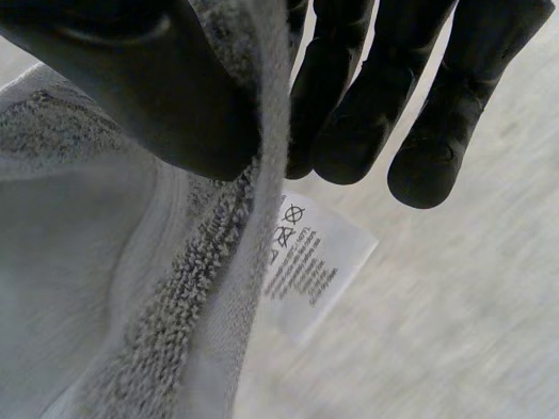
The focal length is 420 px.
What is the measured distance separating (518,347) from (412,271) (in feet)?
0.502

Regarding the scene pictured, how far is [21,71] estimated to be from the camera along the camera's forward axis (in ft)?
2.115

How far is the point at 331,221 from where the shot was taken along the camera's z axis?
0.544 meters

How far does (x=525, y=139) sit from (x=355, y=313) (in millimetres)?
304

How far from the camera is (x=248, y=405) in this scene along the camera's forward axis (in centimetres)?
55.0

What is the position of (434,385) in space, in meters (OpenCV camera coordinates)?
(0.191, 0.217, 0.511)

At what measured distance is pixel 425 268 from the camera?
1.718 ft

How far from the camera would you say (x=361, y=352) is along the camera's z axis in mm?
530

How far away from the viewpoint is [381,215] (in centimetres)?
53.7

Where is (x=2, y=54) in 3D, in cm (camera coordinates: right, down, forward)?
(-43.0, -24.0, 65.6)

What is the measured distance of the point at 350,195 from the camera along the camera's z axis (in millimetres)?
546

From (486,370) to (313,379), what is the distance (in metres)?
0.213

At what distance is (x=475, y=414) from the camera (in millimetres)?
500

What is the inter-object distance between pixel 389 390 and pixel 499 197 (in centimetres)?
27.7

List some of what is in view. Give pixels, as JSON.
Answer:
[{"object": "white label", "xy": [313, 262]}]
